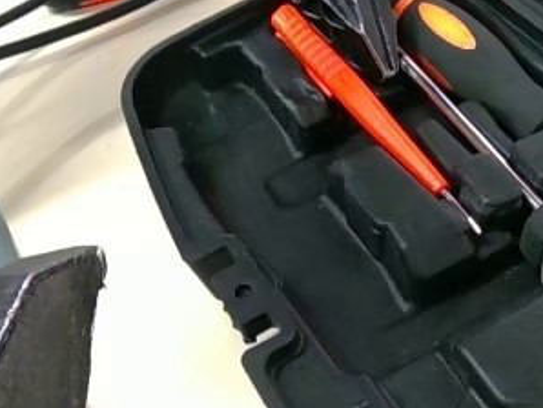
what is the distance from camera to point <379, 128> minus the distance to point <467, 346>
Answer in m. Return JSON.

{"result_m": 0.05}

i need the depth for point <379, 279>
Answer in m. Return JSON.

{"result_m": 0.22}

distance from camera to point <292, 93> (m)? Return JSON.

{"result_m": 0.26}

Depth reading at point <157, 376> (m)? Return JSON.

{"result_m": 0.22}

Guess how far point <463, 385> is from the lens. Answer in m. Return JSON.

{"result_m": 0.18}

